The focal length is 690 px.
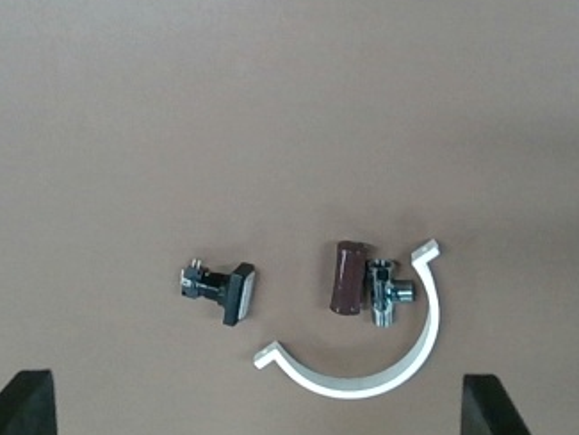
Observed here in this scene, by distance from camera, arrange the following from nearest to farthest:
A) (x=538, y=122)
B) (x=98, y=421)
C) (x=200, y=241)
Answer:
(x=538, y=122)
(x=200, y=241)
(x=98, y=421)

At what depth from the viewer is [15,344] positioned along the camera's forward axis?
2.249ft

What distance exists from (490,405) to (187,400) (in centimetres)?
58.4

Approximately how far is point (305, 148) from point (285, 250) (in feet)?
0.32

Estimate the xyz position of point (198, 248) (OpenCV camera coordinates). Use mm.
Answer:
(-84, 28, 647)

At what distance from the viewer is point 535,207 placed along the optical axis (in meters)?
0.61

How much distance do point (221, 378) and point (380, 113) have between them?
29.5 centimetres

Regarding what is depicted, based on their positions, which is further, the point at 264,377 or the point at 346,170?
the point at 264,377

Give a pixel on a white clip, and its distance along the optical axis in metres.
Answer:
(380, 385), 0.654 metres

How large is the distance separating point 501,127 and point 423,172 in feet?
0.26

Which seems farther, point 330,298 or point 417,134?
point 330,298

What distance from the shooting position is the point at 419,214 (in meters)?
0.62

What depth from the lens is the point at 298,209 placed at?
2.065 feet

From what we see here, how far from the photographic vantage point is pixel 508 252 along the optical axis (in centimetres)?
62.5

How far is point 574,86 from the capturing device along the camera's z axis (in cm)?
58.2

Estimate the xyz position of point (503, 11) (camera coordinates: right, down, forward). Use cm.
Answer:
(18.2, -17.5, 57.0)

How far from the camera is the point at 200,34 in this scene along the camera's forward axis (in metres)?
0.59

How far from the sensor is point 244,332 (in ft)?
2.18
